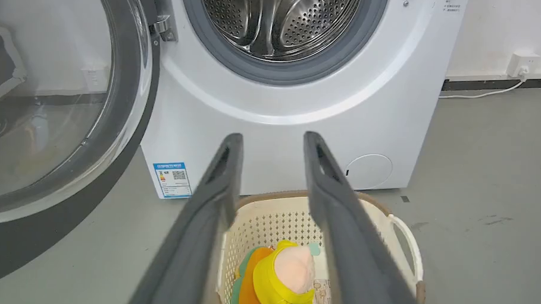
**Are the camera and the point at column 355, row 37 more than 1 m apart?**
no

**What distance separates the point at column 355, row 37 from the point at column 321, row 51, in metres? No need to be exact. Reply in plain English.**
Somewhere around 0.07 m.

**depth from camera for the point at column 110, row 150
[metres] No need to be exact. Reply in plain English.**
It's 0.32 m away.

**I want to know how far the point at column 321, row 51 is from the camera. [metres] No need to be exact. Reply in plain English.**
0.52 m from the camera.

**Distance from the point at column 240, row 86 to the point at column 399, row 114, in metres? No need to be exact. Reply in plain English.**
Somewhere around 0.32 m.

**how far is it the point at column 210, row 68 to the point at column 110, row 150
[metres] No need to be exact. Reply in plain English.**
0.26 m

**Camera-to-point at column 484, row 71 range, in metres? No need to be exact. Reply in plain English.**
Its depth is about 1.09 m.

